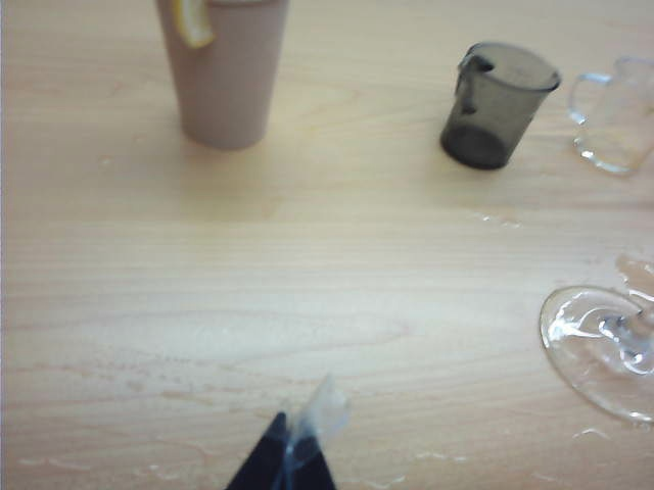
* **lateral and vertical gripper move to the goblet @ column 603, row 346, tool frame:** 142 mm right, 78 mm down
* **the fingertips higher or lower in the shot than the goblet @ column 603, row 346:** lower
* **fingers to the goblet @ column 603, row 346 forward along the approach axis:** 117 mm
